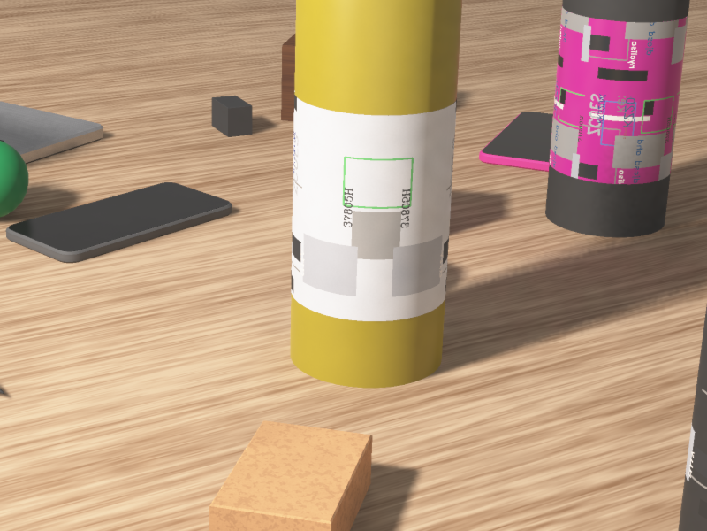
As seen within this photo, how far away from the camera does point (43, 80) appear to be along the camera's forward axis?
143.1 cm

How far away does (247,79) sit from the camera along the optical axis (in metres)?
1.460

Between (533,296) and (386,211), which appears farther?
(533,296)

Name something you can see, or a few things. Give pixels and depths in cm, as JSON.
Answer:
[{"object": "phone", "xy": [117, 221], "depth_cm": 103.6}, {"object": "box", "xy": [295, 480], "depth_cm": 66.5}]

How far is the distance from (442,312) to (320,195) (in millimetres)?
104

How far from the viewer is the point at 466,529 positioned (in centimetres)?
68.3

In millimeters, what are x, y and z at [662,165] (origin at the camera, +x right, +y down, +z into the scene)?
(220, -71, 1057)

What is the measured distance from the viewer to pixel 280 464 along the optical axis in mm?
679

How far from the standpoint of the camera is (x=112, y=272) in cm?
96.9

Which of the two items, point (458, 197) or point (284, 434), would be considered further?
point (458, 197)

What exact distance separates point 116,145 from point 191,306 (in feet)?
1.160

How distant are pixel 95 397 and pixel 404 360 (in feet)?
0.554

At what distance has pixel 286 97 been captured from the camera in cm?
131.5

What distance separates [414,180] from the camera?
78.2 cm

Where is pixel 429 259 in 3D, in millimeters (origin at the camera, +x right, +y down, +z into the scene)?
(41, -3, 807)

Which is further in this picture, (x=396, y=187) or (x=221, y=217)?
(x=221, y=217)

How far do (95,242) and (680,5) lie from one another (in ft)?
1.408

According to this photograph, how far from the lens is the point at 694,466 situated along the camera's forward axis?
631mm
